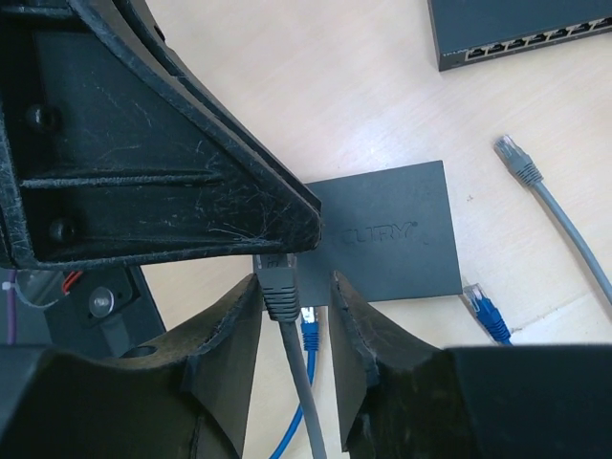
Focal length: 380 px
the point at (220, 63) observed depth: 39 centimetres
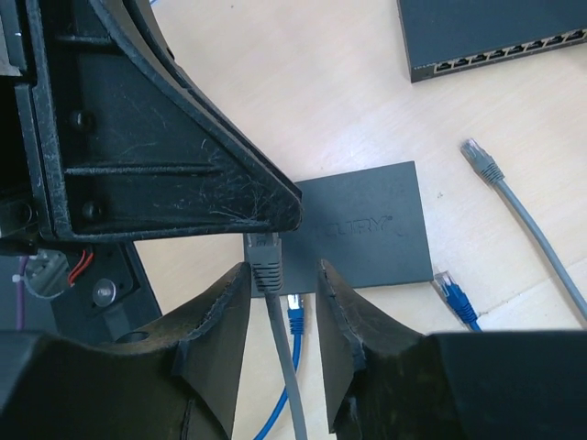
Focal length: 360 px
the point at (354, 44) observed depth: 36 centimetres
